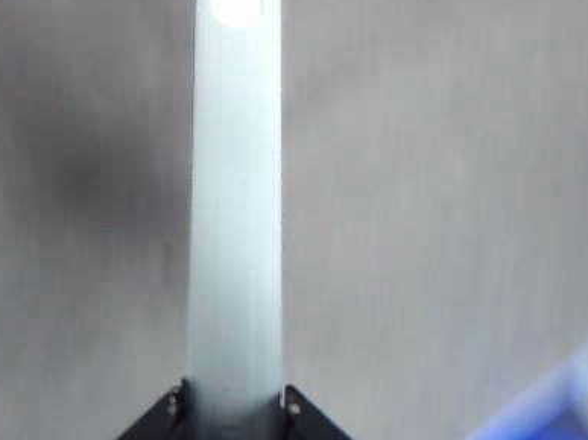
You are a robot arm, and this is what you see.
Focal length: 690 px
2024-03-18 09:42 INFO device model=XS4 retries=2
Calculate the distance from point <362, 323> to the flat pale handle at <237, 210>. Roughly is fine. Don't use digits.
Twenty-three centimetres.

Which is more close to camera, point <101, 79> or the flat pale handle at <237, 210>?
The flat pale handle at <237, 210>.

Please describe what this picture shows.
A blurry close view of a long, flat, pale strip running upright between dark gripper tips, over a greyish surface with something blue in the bottom right corner.

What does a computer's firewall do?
It filters network traffic to block connections that aren't allowed.

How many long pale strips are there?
Just one.

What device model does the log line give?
The log line gives the device model as XS4.

